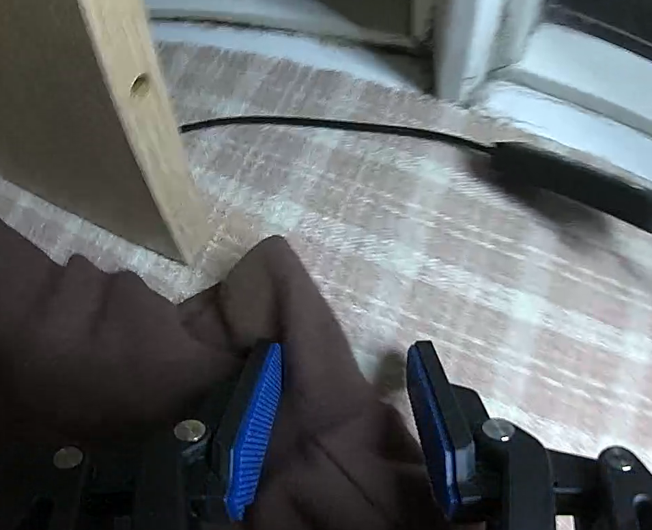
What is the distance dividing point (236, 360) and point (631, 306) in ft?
0.517

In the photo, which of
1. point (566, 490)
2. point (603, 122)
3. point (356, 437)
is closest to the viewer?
point (566, 490)

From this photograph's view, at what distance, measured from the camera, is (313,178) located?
7.10 inches

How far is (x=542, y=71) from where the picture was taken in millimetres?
168

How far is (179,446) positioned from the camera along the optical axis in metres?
0.074

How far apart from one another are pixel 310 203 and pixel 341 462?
104mm

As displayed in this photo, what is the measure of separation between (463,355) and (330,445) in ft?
0.196

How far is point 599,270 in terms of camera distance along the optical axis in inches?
5.87

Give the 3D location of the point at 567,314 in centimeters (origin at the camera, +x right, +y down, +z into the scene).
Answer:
(9.5, 2.1, 14.5)

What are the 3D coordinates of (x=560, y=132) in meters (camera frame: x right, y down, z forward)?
(0.111, -0.062, 0.169)

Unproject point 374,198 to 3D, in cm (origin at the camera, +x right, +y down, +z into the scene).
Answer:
(2.0, -2.8, 17.4)

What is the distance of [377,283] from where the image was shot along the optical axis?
0.159 meters

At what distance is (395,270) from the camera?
0.528ft

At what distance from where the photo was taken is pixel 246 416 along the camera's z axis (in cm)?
8.8

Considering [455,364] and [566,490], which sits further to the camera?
[455,364]

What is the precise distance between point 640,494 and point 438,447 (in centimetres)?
4.5

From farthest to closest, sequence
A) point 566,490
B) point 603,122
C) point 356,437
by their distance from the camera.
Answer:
point 603,122 → point 356,437 → point 566,490

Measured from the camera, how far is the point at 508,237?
0.523 feet

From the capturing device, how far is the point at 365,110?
7.43 inches

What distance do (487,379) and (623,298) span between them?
0.234 feet

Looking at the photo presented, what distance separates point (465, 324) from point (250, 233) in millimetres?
93

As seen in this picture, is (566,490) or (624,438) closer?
(566,490)

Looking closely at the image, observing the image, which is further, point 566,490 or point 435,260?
point 435,260
